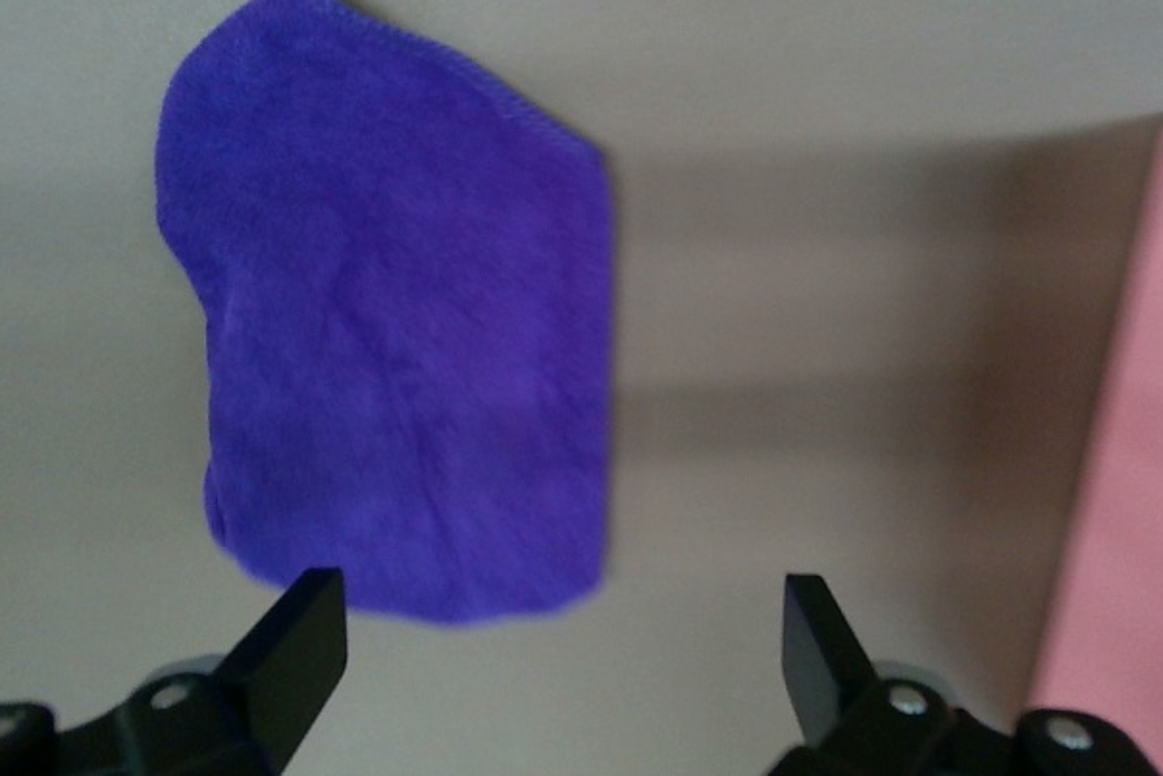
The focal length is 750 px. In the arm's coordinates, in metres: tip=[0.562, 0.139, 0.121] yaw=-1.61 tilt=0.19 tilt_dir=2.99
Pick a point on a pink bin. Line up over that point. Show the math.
Pink bin: at (1156, 468)
Where the gripper would land: (596, 376)
Gap right in the picture ≈ 0.224 m
Gap up in the picture ≈ -0.042 m
Picture right, in the arm's axes = (cos(yaw), sin(yaw)) = (cos(-1.61), sin(-1.61)) = (-0.039, -0.999)
Picture up, in the arm's axes = (-sin(yaw), cos(yaw)) = (0.999, -0.039)
Move = gap right × picture right + gap up × picture up = 0.224 × (-0.039, -0.999) + (-0.042) × (0.999, -0.039) = (-0.051, -0.222) m
Target = tip + move = (0.562, 0.139) + (-0.051, -0.222) = (0.511, -0.083) m
Distance to move = √((-0.051)² + (-0.222)²) = 0.228 m
Lined up already (within 0.02 m)? 0.228 ≥ 0.02, so no
